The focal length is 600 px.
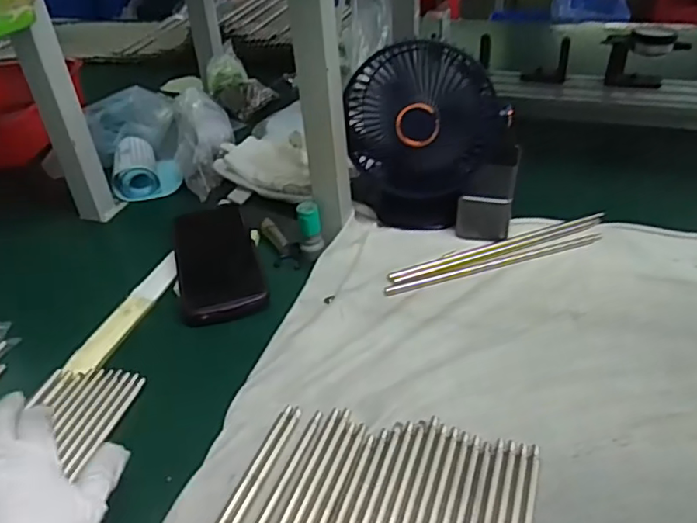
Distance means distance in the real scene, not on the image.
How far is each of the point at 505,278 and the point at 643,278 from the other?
0.12m

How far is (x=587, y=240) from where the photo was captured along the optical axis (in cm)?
58.7

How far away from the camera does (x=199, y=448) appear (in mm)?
432

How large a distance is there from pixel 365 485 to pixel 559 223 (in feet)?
1.15

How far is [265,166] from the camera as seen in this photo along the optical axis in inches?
28.53

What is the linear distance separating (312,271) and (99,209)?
28.9 cm

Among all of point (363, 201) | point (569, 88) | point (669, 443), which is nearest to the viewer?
point (669, 443)

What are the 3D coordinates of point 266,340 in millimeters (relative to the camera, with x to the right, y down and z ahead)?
(-72, 69, 522)

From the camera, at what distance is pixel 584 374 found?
0.46m

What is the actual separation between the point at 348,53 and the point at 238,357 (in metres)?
0.39

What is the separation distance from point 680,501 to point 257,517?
269 mm

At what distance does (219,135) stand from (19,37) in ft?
0.79

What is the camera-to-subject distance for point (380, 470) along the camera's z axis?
15.85 inches

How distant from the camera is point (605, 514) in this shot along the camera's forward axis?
0.37 meters

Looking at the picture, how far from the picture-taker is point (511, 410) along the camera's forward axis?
436 mm

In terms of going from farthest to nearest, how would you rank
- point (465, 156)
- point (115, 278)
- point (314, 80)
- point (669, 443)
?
1. point (115, 278)
2. point (465, 156)
3. point (314, 80)
4. point (669, 443)

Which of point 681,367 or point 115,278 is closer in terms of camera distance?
point 681,367

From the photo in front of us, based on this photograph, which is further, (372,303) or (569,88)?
(569,88)

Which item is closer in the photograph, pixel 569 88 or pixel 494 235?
pixel 494 235

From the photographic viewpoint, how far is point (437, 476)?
394mm

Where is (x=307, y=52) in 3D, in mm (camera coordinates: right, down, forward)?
(-34, -174, 494)

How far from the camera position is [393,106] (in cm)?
58.8

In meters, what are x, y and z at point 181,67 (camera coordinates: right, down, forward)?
(-0.307, -0.357, 1.093)
